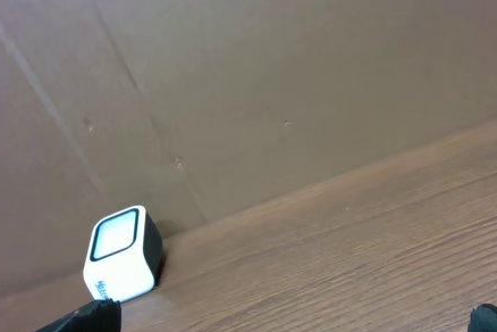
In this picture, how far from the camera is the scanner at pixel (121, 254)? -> 20 inches
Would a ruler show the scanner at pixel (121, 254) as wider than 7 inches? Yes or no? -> no
